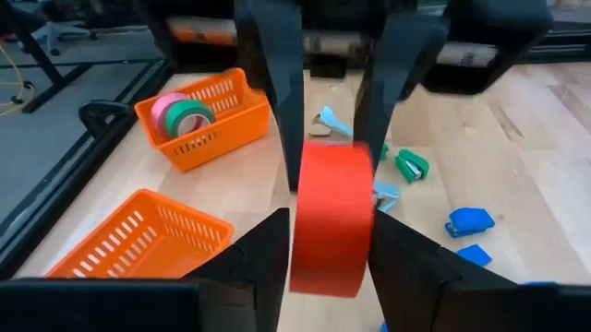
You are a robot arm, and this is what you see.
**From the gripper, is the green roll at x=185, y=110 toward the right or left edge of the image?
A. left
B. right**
A

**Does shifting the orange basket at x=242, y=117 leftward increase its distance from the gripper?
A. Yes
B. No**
A

